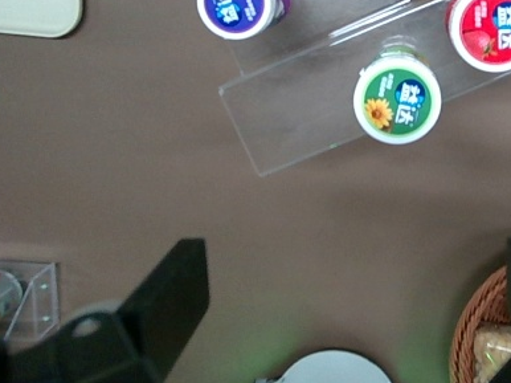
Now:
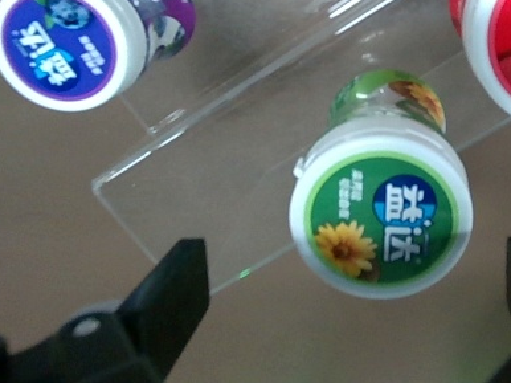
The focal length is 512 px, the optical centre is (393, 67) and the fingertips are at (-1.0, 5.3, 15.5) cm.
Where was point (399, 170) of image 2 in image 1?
[410, 76]
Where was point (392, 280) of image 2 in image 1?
[397, 133]
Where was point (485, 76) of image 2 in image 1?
[456, 39]
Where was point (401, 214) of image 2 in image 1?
[407, 99]
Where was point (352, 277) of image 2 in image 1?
[378, 128]
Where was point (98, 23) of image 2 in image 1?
out of view
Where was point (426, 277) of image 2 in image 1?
[413, 134]
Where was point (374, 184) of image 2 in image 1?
[397, 82]
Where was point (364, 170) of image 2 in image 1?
[394, 74]
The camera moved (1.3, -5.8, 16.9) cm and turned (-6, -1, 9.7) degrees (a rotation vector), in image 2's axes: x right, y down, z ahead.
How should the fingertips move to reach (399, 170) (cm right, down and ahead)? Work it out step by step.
Match in image 1: (410, 76)
Lens distortion: small
Without the rotation = (410, 76) rotated by (6, 1, -9.7) degrees = (416, 19)
Parallax in y = 19 − 170 = -151 px
Pixels from centre = 19 − 67 = -48 px
Depth = (focal length × move down − pixels from centre × move ahead) / parallax = (512 × (-5.8) − (-48) × 16.9) / (-151) = (-2969.6 − (-811.2)) / (-151) = -2158.4 / (-151) = 14.3 cm
Right of the camera = (x − centre x) × depth / focal length = (399 − 393) × 14.3 / 512 = 0.2 cm
Down from the camera = (y − centre y) × depth / focal length = (170 − 67) × 14.3 / 512 = 2.9 cm
From the fingertips = (right, down, depth) − fingertips = (0.2, 2.9, 14.3) − (-1.0, 5.3, 15.5) = (1.2, -2.4, -1.2) cm
Would closing now pinch that exact spot? no
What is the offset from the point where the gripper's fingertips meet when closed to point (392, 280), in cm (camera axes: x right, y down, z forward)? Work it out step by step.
Match in image 1: (397, 133)
Lens distortion: small
Without the rotation = (397, 133) rotated by (6, 1, -9.7) degrees = (412, 77)
Parallax in y = 77 − 280 = -203 px
Pixels from centre = 77 − 67 = 10 px
Depth = (focal length × move down − pixels from centre × move ahead) / parallax = (512 × (-5.8) − 10 × 16.9) / (-203) = (-2969.6 − 169) / (-203) = -3138.6 / (-203) = 15.5 cm
Right of the camera = (x − centre x) × depth / focal length = (392 − 393) × 15.5 / 512 = 0.0 cm
Down from the camera = (y − centre y) × depth / focal length = (280 − 67) × 15.5 / 512 = 6.4 cm
From the fingertips = (right, down, depth) − fingertips = (0.0, 6.4, 15.5) − (-1.0, 5.3, 15.5) = (1.0, 1.1, 0.0) cm
Would closing now pinch that exact spot? maybe
